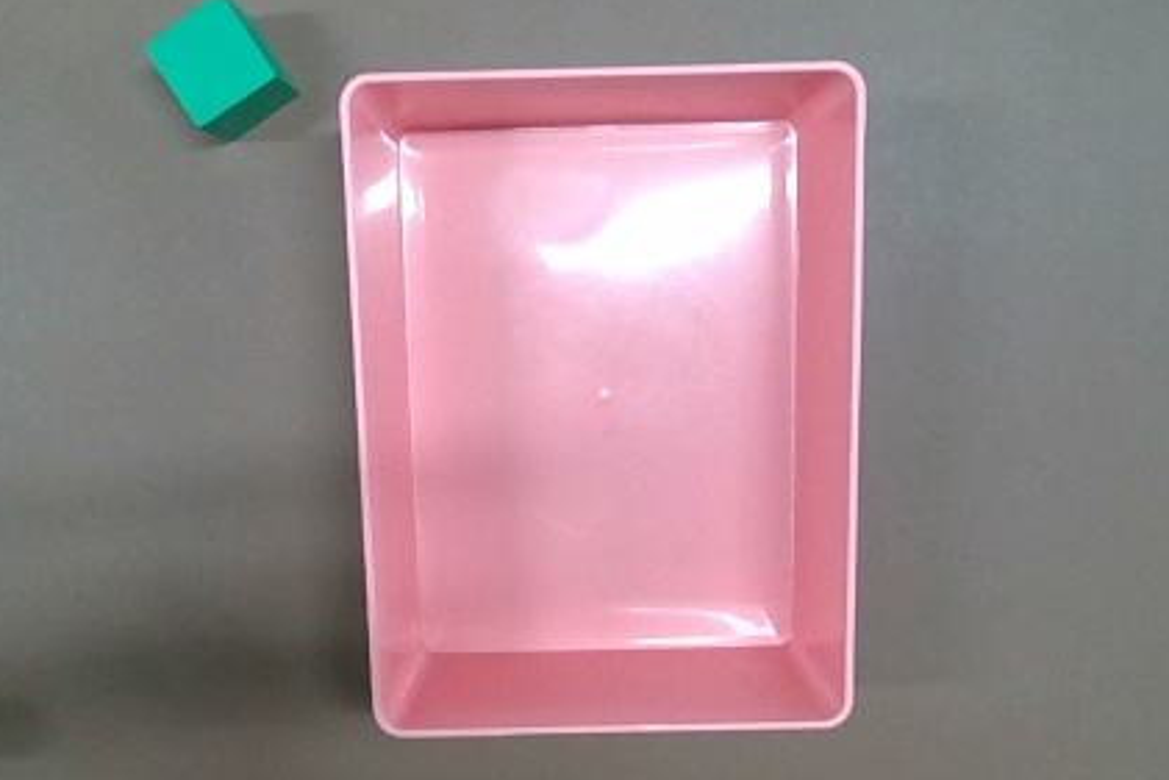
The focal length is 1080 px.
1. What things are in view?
A green block and an empty pink rectangular tray are in view on a grey surface.
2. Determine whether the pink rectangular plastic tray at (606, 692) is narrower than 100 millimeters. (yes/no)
No
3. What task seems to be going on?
It looks like the green block may be about to be put into the pink tray, though no action is visible yet.
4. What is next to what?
A green block is next to a pink plastic tray on a grey surface.
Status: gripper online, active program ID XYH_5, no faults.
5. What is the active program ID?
The active program ID is XYH_5.
